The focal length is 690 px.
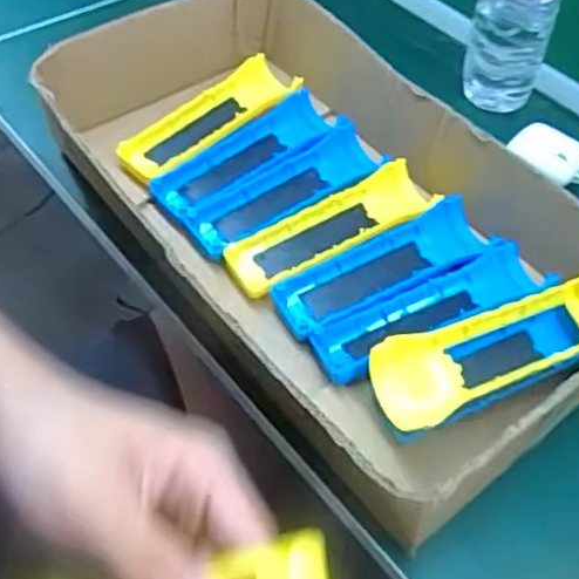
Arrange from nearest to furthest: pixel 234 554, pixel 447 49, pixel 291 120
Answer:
pixel 234 554, pixel 291 120, pixel 447 49

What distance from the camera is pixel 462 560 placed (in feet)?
1.190

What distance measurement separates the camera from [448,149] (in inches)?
19.77

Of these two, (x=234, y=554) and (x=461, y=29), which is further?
(x=461, y=29)

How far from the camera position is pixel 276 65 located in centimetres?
60.6

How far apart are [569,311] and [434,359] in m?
0.105

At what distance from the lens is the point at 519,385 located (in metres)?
0.392

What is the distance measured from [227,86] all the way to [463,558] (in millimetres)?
404

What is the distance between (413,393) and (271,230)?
0.163 meters

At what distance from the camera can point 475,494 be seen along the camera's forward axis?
0.376 metres

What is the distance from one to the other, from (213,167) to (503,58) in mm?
268

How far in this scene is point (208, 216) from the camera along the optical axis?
50.1 cm

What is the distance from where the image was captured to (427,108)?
499mm

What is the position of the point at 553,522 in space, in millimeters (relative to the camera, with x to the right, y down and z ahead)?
(147, 128, 376)

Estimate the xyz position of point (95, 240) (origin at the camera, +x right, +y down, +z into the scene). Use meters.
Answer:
(-0.475, -0.124, 1.766)

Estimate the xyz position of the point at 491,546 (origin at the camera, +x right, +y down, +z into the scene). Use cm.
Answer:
(10.9, 13.7, 36.8)

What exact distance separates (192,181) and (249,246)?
84 millimetres

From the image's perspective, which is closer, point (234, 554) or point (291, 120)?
point (234, 554)

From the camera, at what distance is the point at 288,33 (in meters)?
0.579

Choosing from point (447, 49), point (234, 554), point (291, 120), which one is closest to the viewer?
point (234, 554)

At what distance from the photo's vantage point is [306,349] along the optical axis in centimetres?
43.5

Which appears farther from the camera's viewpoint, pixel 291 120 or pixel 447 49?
pixel 447 49

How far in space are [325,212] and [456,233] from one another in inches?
3.81
